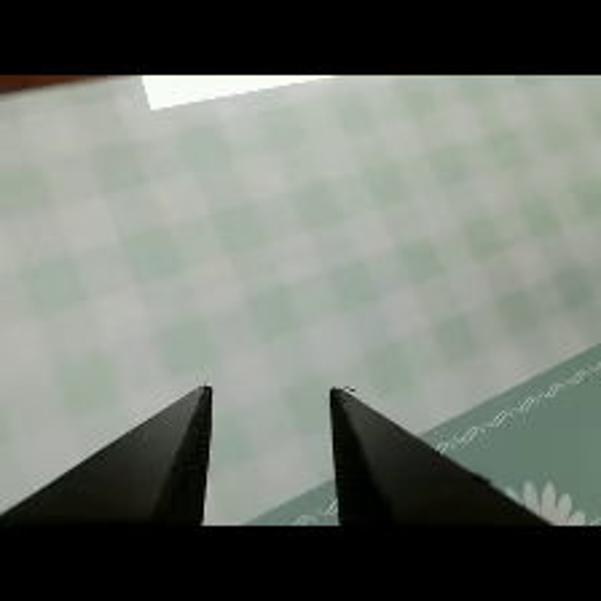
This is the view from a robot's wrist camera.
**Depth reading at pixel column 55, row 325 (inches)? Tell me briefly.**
It's roughly 18.2 inches from the lens.

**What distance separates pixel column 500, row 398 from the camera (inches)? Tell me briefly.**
Estimated at 22.3 inches.

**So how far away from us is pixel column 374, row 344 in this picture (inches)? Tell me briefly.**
Maybe 21.3 inches.

